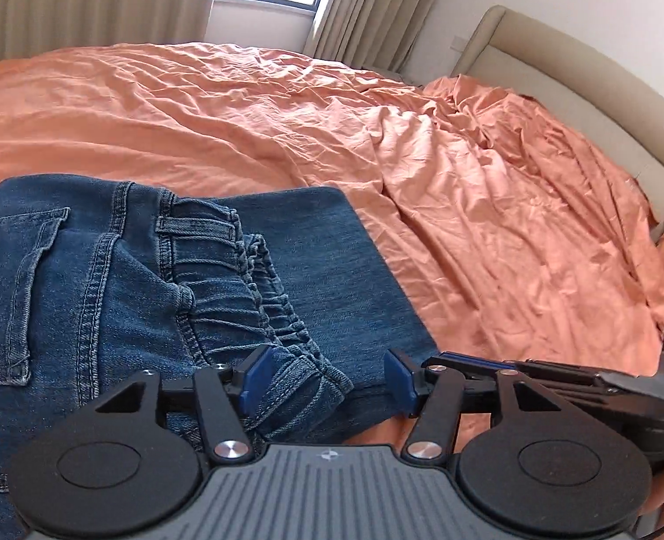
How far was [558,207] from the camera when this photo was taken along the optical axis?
0.676 m

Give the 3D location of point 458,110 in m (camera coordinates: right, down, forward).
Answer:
(0.425, -0.541, 0.968)

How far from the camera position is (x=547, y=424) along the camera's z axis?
0.197ft

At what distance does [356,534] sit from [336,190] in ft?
1.080

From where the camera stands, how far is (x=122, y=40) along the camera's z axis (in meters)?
0.913

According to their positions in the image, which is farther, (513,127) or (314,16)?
(314,16)

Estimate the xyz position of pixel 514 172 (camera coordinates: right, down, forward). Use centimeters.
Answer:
(46.6, -25.0, 72.9)

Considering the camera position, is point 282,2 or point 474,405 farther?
point 282,2

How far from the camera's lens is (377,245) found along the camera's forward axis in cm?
33.1

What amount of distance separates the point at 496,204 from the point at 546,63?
3.487 ft

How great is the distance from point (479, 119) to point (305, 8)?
117.0cm

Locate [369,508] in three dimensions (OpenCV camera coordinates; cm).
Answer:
(0.6, 4.0, 4.5)

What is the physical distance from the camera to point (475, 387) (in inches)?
3.51

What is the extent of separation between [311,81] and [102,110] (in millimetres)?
477

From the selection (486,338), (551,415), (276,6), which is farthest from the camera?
(276,6)

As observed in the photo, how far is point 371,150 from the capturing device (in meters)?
0.466

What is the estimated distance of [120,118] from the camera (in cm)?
32.5

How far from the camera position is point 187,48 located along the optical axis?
661 millimetres

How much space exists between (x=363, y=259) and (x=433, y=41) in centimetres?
182.1

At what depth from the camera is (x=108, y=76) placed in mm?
435

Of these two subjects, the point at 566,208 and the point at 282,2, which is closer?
the point at 566,208

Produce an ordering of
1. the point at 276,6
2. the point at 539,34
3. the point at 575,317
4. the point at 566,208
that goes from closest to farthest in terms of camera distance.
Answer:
the point at 575,317 → the point at 566,208 → the point at 539,34 → the point at 276,6
